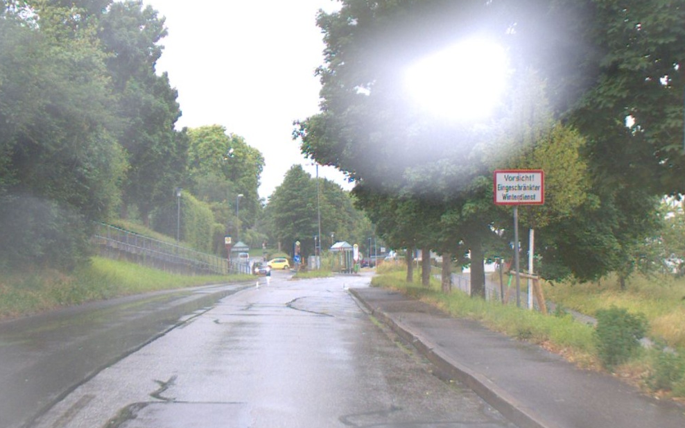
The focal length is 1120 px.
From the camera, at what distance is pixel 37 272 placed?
28.1 metres

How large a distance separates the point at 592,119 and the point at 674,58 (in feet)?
4.35

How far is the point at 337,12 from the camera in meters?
32.8

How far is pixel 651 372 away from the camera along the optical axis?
34.2 feet

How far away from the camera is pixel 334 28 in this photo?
32302mm

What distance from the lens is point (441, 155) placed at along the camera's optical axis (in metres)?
30.8

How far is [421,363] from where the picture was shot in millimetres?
13103

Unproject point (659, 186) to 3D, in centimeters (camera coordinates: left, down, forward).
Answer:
(-379, -31, 1373)

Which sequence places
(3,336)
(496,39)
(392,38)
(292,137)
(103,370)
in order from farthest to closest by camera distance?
1. (292,137)
2. (392,38)
3. (496,39)
4. (3,336)
5. (103,370)

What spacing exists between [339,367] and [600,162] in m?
4.24

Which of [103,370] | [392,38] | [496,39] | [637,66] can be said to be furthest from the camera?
[392,38]

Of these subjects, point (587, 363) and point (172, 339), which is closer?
point (587, 363)

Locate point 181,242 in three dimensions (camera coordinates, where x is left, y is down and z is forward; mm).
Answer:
(10405, 1758, 72147)

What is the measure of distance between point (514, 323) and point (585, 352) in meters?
4.56

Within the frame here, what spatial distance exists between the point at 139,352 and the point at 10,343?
8243 millimetres

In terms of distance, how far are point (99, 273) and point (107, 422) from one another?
86.3 feet

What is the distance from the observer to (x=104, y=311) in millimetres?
30083

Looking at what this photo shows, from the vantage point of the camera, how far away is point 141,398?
9699 millimetres

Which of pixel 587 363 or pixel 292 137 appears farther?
pixel 292 137

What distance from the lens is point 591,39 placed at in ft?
47.9

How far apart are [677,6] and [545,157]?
8.81 m

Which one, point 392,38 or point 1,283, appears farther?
point 392,38

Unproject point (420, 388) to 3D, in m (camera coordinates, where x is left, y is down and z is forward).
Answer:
(-0.73, 1.57, 10.63)
